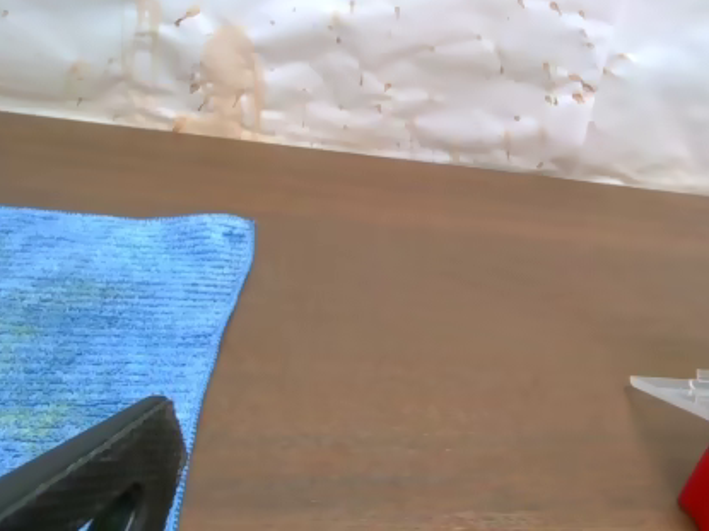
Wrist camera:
Compared with the fingertips, the blue cloth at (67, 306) sits off to the side by 9.6 inches left.
Moving straight along its axis, the tool tip reaches the level of the blue cloth after 7.9 inches.
